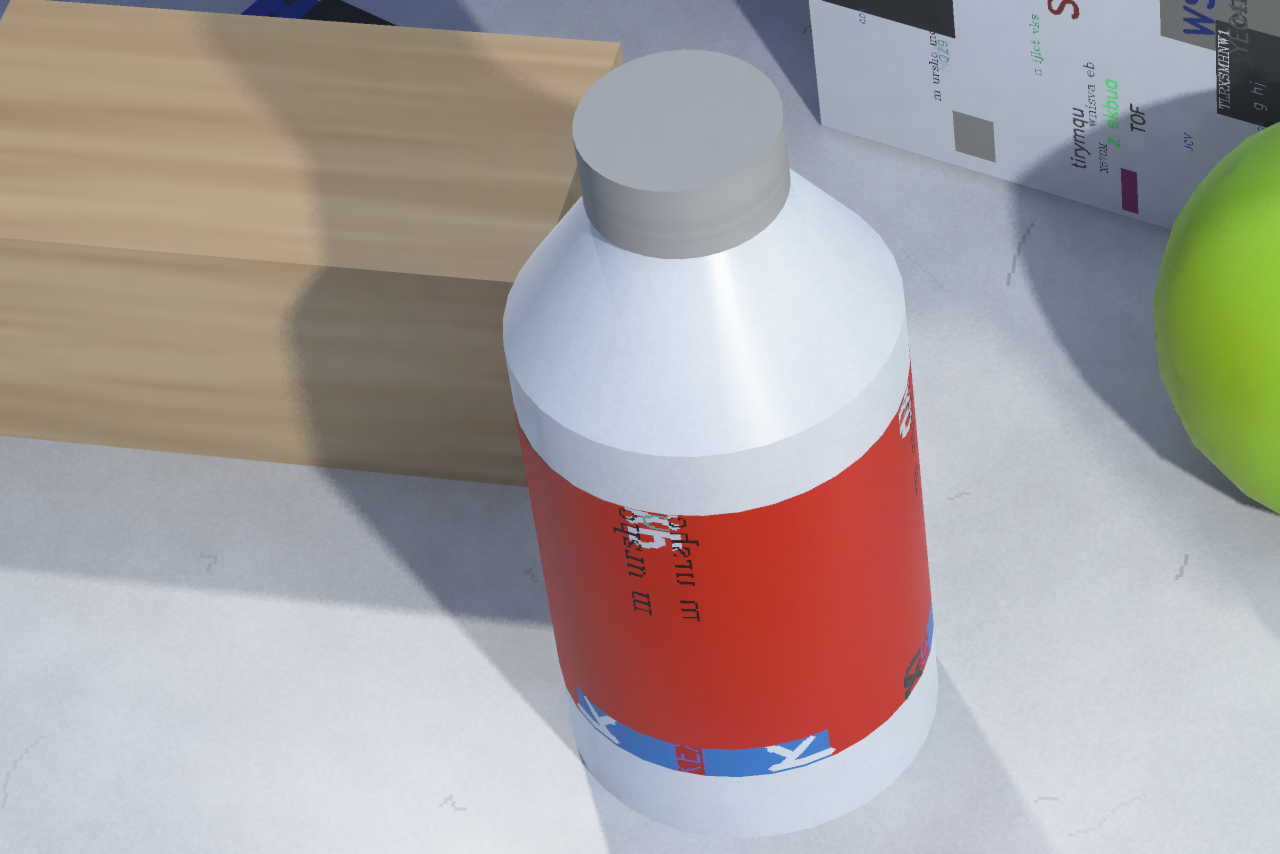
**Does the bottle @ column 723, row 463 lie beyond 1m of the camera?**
No

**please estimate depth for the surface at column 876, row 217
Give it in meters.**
Around 0.800m

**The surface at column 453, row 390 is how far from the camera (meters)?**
Around 0.749m

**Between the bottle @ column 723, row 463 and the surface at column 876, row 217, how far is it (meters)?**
Around 0.164m

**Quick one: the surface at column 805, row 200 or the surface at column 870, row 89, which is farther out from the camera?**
The surface at column 870, row 89

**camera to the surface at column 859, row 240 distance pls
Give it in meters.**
Around 0.659m

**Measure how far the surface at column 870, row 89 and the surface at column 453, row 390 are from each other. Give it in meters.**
Around 0.106m

